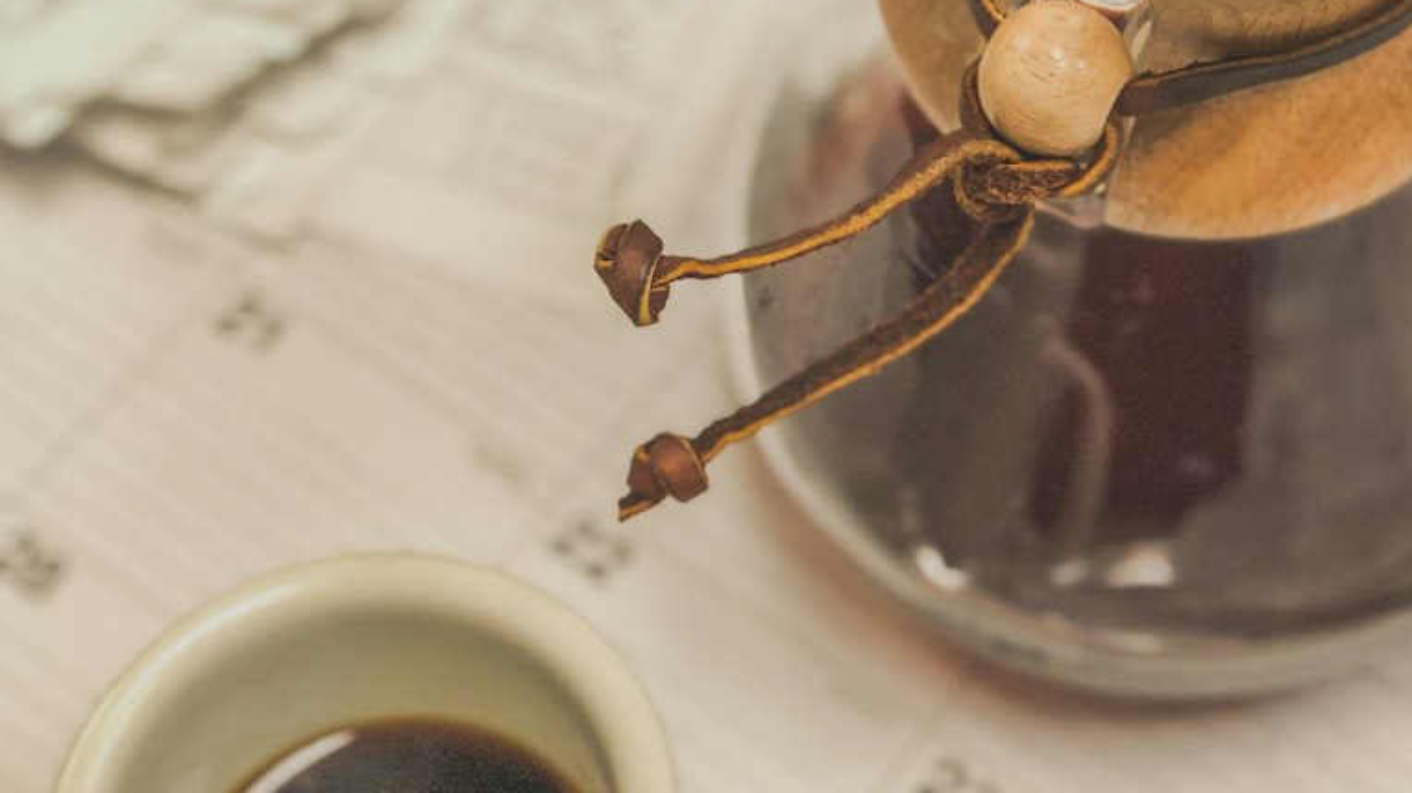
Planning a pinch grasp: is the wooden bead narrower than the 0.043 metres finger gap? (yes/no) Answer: Yes
